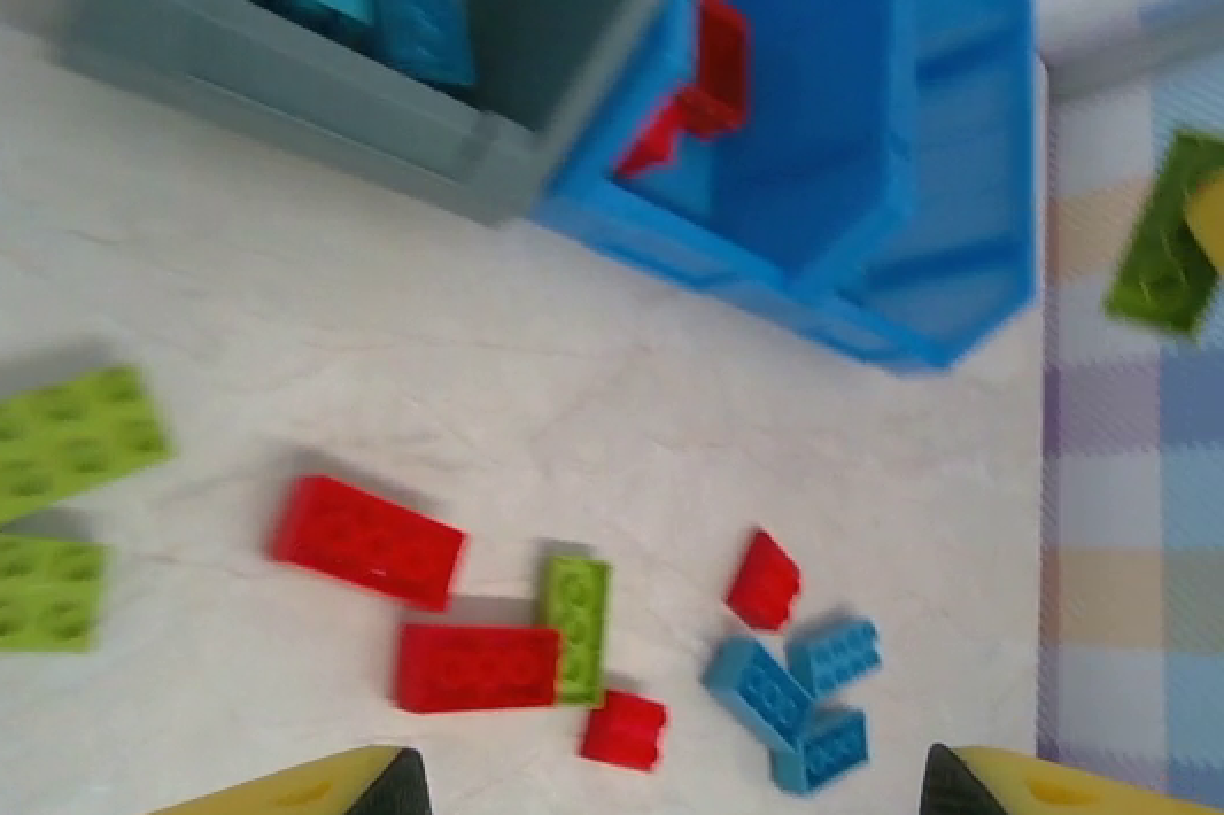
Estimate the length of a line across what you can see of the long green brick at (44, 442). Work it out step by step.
Physical span ≈ 3.1 cm
Opposite edges: (29, 394), (62, 499)
Span in pixels = √((62 − 29)² + (499 − 394)²) = 110 px
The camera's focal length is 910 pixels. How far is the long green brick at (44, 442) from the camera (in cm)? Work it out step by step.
Distance = focal length × physical span / span in pixels = 910 × 3.1 / 110 = 25.6 cm
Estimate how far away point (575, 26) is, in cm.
31.8
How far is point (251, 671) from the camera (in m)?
0.306
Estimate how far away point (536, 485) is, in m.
0.397
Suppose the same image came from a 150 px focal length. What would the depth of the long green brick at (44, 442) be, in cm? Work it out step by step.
Distance = focal length × physical span / span in pixels = 150 × 3.1 / 110 = 4.2 cm
